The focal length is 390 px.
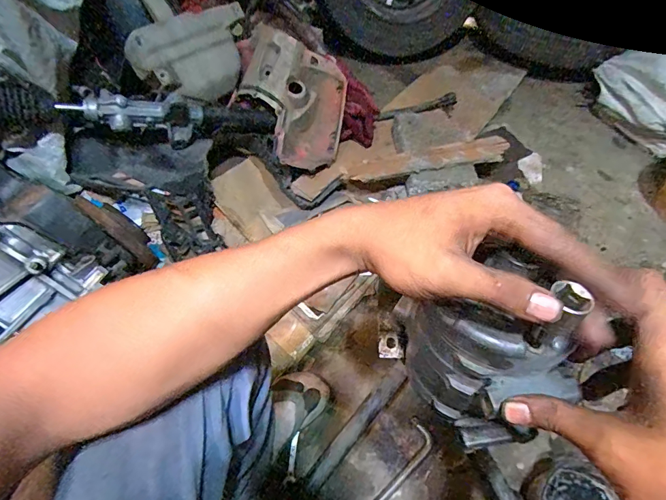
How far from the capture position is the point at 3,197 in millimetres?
541

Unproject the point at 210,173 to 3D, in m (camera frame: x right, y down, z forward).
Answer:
(-0.280, -0.175, 0.895)

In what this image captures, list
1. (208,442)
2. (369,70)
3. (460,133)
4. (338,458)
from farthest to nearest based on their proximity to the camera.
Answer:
(369,70), (460,133), (338,458), (208,442)

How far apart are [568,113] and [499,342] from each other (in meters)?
1.208

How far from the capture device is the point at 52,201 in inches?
22.32

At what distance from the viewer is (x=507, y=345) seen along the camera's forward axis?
0.783 ft

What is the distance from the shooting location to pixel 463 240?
0.721ft

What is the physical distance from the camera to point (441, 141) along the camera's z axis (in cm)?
97.6

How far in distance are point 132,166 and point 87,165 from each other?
0.286 ft

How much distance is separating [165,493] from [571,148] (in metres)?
1.268

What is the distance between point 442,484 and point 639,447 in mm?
587

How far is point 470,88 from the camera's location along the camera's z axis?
122.0cm

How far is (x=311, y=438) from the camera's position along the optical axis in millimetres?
724

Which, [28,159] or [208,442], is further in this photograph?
[28,159]

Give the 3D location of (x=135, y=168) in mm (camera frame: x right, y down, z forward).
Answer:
(-453, -186, 900)

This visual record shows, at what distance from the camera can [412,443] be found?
0.717 m

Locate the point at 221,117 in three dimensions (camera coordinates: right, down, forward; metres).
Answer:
(-0.261, -0.311, 0.922)

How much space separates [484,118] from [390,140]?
29.9 centimetres

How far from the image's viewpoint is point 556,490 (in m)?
0.669

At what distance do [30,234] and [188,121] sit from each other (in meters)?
0.439

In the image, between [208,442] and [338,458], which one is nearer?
[208,442]

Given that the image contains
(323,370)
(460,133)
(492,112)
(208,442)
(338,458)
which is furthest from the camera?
(492,112)

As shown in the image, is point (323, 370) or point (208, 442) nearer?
point (208, 442)
